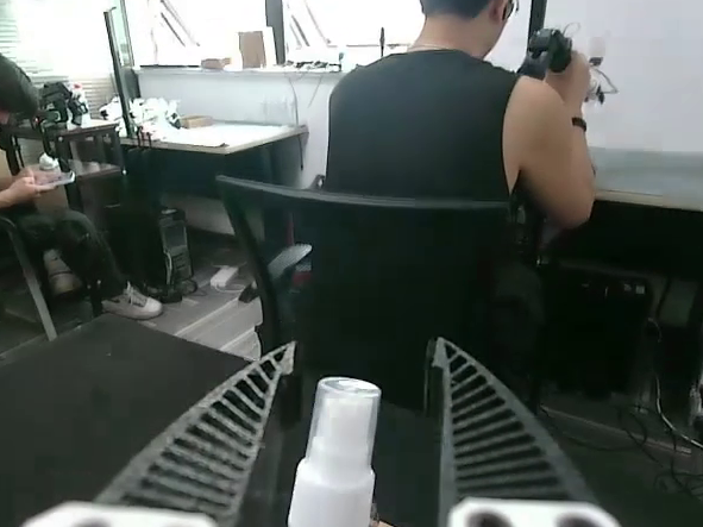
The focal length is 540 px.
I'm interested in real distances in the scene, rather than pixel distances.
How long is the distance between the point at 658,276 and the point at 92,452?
1.637 meters

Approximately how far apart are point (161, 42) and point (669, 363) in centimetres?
273.0

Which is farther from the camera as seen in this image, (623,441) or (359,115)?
(623,441)

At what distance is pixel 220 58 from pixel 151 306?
1243 mm

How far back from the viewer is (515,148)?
2.772ft

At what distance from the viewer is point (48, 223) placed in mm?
1873

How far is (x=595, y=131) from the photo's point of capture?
188.1 cm

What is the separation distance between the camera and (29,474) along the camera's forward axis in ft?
1.662

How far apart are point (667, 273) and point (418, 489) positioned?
58.00 inches

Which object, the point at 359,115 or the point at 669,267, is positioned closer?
the point at 359,115

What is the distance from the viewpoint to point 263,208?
0.824 m

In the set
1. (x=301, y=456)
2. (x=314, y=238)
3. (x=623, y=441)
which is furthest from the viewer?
(x=623, y=441)

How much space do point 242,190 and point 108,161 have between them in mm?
1365

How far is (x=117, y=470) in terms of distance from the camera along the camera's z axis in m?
0.507

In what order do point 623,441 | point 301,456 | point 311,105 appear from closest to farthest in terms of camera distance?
point 301,456 → point 623,441 → point 311,105

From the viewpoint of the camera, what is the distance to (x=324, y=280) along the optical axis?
2.781ft

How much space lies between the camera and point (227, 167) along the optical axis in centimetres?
245.9

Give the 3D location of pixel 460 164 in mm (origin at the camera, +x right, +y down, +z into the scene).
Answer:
(167, -151, 823)

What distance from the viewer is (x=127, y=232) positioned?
2.291 m

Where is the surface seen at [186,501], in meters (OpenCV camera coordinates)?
(-0.026, 0.037, 0.085)

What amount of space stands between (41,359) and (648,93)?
6.076 ft

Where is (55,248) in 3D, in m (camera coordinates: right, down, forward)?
(-1.057, -0.055, 1.933)
